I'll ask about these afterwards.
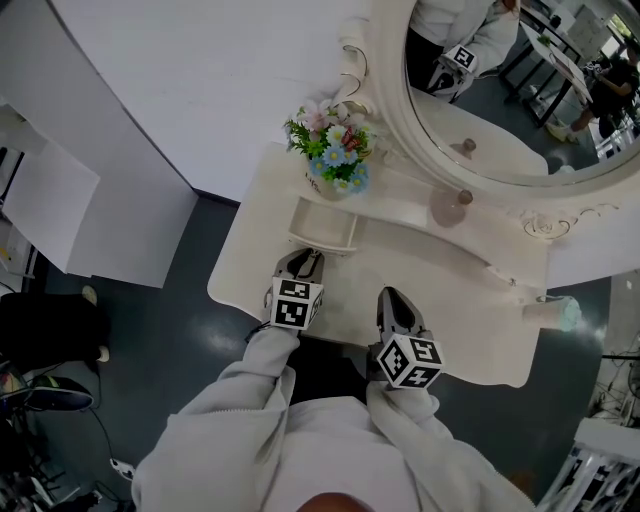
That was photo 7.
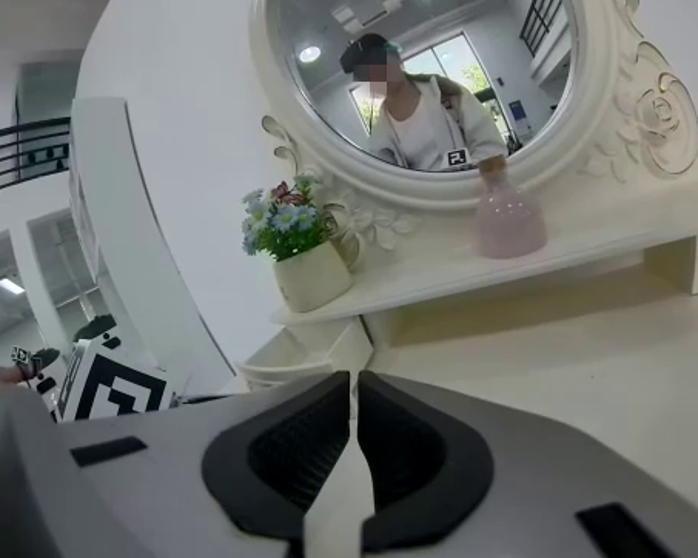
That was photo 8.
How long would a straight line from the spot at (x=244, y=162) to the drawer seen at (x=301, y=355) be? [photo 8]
41.4 cm.
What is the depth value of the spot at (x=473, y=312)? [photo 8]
30.4 cm.
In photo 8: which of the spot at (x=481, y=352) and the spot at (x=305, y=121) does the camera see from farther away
The spot at (x=305, y=121).
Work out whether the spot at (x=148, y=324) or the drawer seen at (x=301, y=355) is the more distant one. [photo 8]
The spot at (x=148, y=324).
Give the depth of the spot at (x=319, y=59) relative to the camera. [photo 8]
28.3 cm.
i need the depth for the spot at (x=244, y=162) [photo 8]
45.2 cm.
